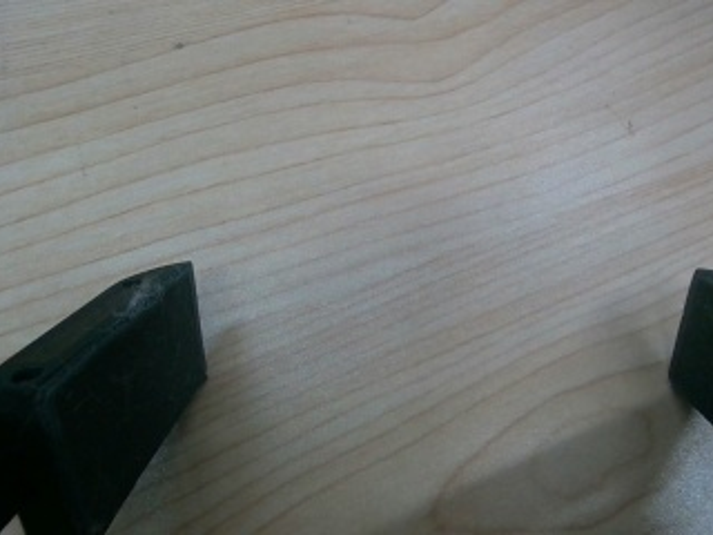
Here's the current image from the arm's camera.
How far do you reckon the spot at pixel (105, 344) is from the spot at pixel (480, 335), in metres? 0.067 metres
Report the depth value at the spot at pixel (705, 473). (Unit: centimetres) 8.4 centimetres
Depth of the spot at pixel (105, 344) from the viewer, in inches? 2.5 inches
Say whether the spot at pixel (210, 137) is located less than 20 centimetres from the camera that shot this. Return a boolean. true
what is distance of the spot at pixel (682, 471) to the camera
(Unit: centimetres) 8.5 centimetres
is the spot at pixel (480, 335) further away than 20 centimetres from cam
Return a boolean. false
